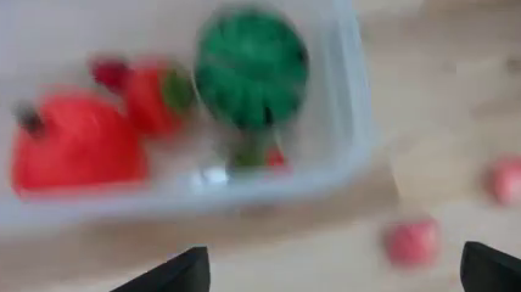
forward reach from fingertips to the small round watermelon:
11.0 centimeters.
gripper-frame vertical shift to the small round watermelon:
Up 5.2 centimeters.
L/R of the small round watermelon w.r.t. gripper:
Left.
